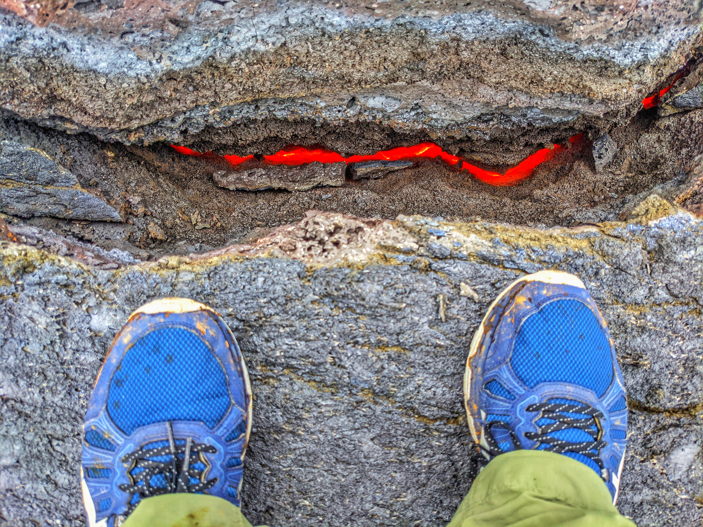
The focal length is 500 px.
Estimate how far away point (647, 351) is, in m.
0.35
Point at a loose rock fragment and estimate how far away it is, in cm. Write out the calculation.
Position in the image: (282, 176)
Endpoints: (214, 179), (343, 173)
Apparent size = √((343 - 214)² + (179 - 173)²) = 129 px
Physical size ≈ 10.9 cm
Depth = focal length × physical size / apparent size = 500 × 10.9 / 129 = 42.2 cm
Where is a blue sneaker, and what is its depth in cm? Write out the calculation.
Position in the image: (548, 376)
Endpoints: (512, 283), (613, 502)
Apparent size = √((613 - 512)² + (502 - 283)²) = 241 px
Physical size ≈ 17.0 cm
Depth = focal length × physical size / apparent size = 500 × 17.0 / 241 = 35.3 cm
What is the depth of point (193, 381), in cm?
34.9
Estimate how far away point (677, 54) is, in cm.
35.2
